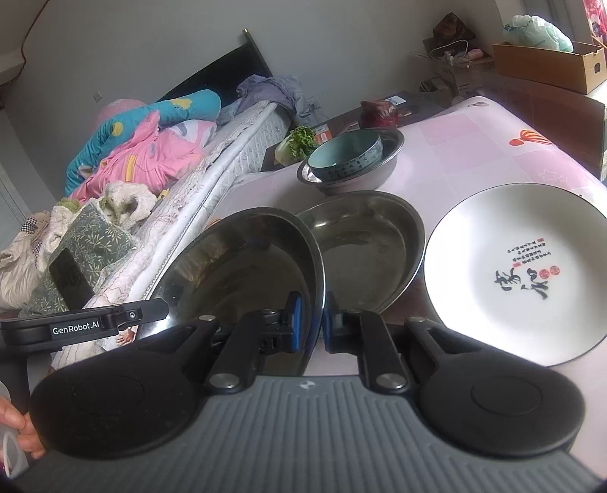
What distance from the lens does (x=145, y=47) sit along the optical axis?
1.56 m

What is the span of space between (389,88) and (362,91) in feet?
0.62

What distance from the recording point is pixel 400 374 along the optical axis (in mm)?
58

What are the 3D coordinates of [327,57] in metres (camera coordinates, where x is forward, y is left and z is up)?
(1.595, -0.137, 1.137)

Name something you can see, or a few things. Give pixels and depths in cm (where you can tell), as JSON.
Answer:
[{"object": "table", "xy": [493, 144], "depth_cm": 33.9}, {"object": "white plate", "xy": [520, 273], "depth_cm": 18.3}, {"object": "steel bowl", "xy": [243, 265], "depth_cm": 21.3}, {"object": "blue-green bowl", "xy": [345, 155]}]

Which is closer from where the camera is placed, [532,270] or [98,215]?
[532,270]

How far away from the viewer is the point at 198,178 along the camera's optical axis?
2.497ft

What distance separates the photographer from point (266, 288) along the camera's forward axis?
19.0cm

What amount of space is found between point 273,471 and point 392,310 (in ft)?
0.71

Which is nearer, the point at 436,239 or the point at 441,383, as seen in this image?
the point at 441,383

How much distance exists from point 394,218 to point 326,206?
91mm

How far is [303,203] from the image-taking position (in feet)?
1.48

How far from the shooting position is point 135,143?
2.699ft

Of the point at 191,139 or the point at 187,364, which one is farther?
the point at 191,139

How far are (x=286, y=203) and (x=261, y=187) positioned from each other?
12.9 centimetres

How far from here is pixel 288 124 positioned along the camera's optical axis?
5.598 feet

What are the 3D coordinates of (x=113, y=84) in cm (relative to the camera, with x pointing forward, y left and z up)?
(173.5, 163.1, 124.3)

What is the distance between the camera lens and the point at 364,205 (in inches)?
12.37
